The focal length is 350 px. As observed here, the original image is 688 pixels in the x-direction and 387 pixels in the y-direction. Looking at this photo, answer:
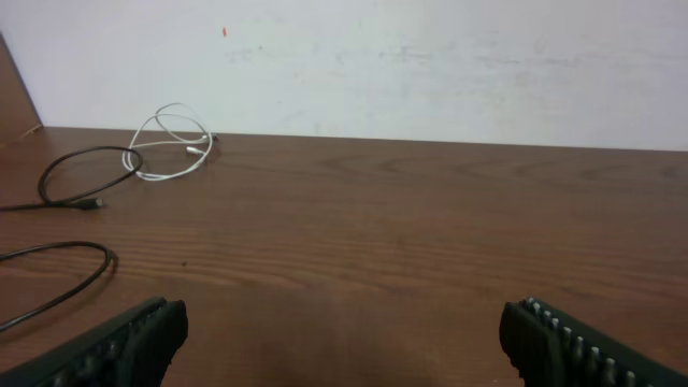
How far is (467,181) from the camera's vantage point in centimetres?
49.5

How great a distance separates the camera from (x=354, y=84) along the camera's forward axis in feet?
1.862

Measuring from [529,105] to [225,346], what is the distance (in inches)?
22.34

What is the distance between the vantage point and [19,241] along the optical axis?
1.174ft

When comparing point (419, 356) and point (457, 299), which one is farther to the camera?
point (457, 299)

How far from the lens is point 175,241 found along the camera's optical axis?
367 mm

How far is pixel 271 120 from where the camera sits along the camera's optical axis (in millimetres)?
606

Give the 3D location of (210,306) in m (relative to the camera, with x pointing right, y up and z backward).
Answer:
(-0.116, -0.096, -0.296)

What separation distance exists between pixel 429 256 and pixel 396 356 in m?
0.123

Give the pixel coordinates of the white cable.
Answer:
(173, 145)

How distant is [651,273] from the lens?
1.135 ft

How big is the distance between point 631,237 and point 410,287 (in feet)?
0.923

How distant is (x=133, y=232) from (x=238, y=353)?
204mm

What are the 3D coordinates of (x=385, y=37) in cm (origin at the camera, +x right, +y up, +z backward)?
(5.9, 24.0, -53.0)

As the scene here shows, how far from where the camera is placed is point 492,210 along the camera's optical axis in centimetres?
43.5

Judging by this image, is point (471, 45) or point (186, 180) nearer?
point (186, 180)

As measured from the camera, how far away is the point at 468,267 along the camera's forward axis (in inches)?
13.64

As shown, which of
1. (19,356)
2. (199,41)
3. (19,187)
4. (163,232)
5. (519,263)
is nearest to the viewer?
(19,356)

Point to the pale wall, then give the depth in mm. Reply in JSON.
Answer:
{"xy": [430, 54], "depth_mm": 541}
